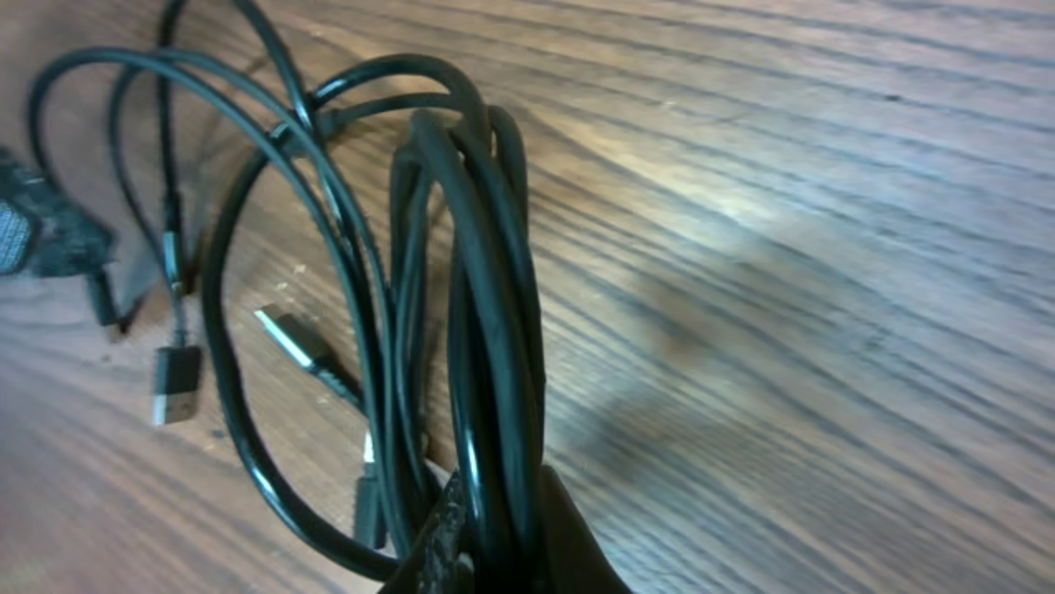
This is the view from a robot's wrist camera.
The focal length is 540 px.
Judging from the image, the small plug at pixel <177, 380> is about 0.032 metres long.
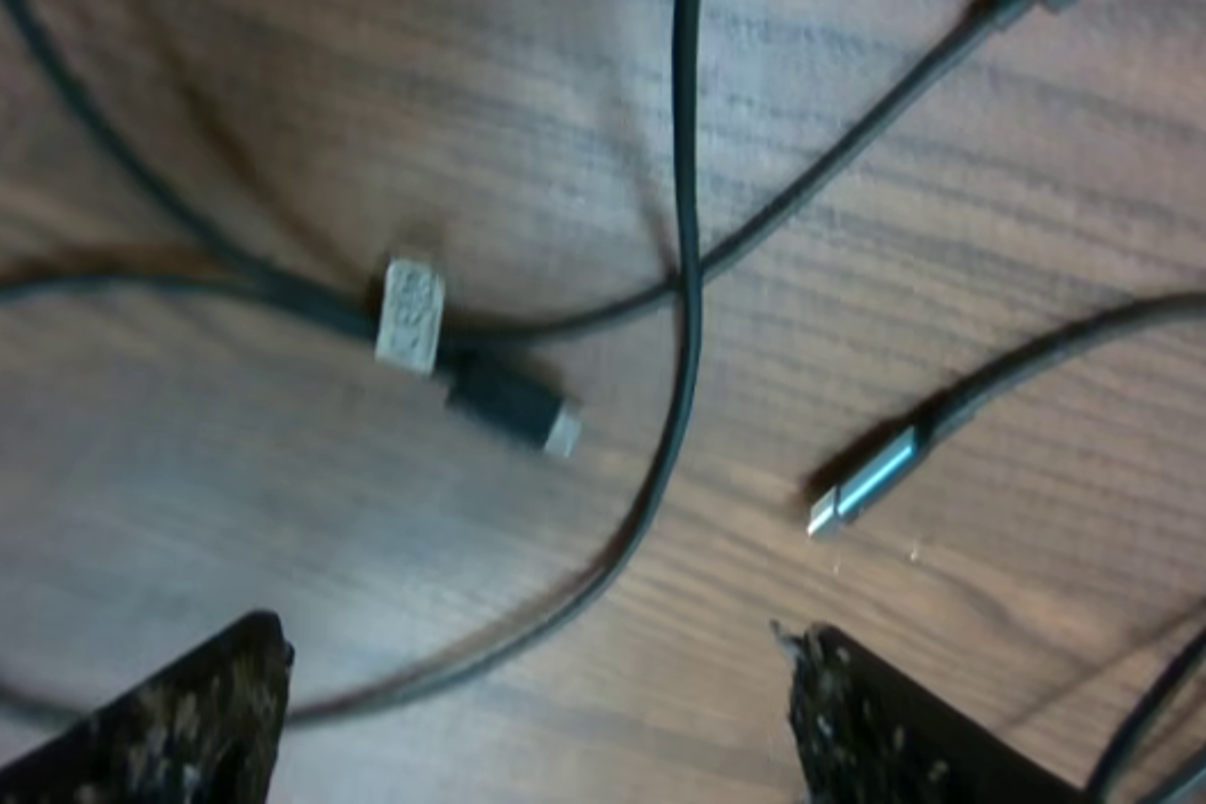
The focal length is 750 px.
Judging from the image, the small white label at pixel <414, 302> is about 0.019 metres long.
